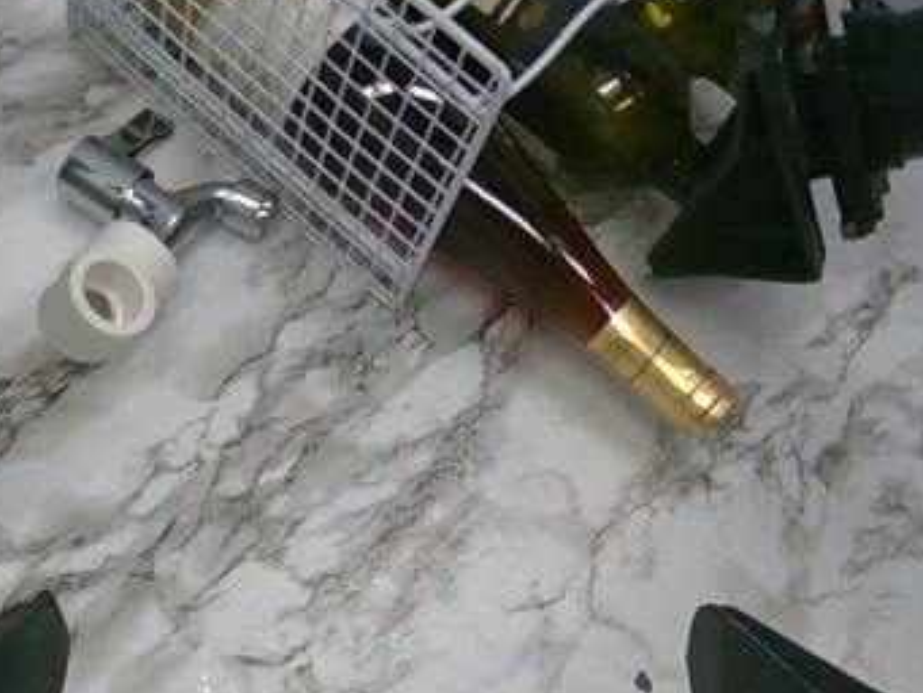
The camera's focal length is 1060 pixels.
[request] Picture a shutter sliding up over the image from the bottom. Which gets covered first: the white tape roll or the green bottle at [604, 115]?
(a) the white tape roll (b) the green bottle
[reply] a
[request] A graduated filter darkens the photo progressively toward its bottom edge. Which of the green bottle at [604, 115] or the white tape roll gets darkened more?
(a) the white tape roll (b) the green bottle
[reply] a
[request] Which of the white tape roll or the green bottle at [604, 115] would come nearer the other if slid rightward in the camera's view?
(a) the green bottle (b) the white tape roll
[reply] b
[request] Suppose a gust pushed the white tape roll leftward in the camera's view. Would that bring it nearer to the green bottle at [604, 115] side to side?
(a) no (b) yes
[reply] a
